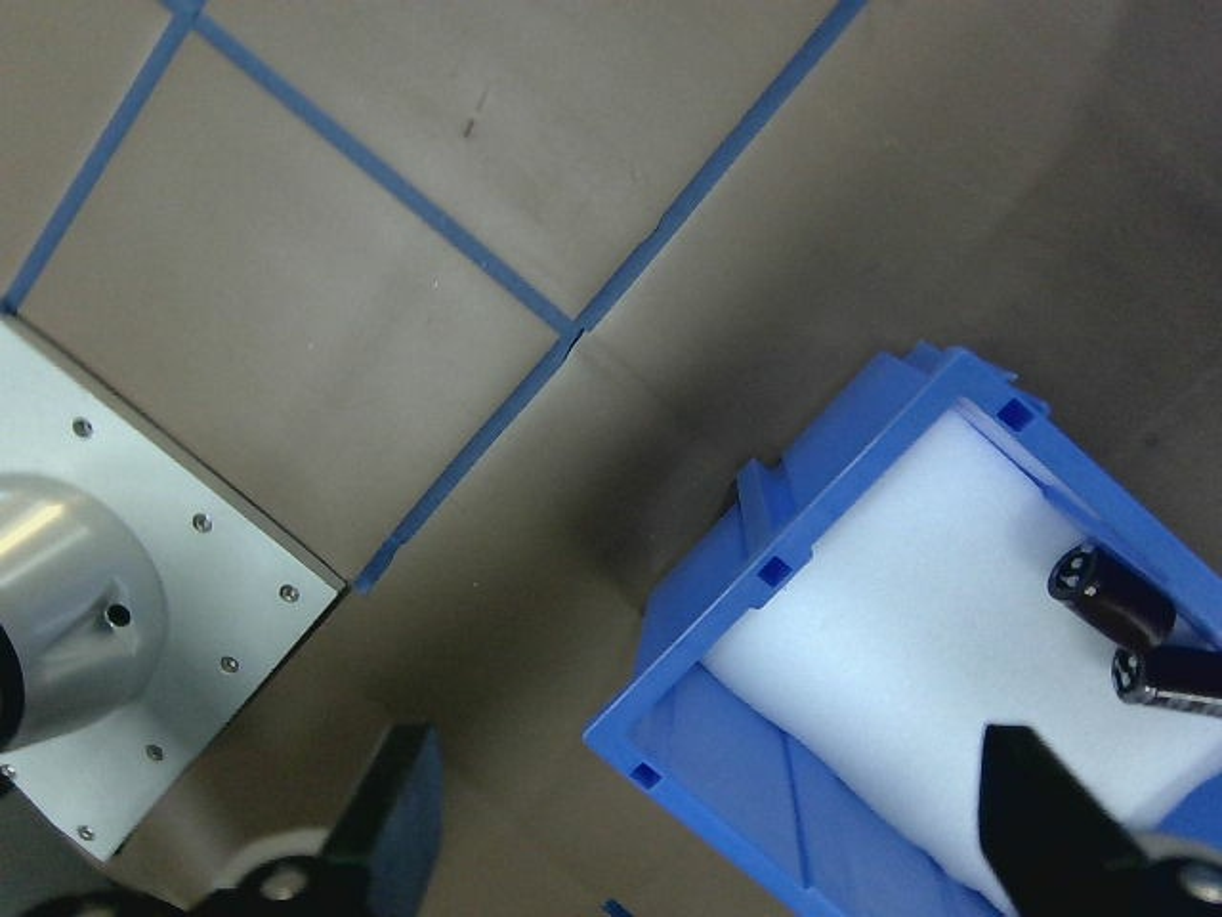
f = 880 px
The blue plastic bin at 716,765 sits thirty-eight centimetres from the camera.
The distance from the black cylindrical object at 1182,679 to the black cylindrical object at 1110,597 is six centimetres.
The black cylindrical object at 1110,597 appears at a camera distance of thirty-nine centimetres.
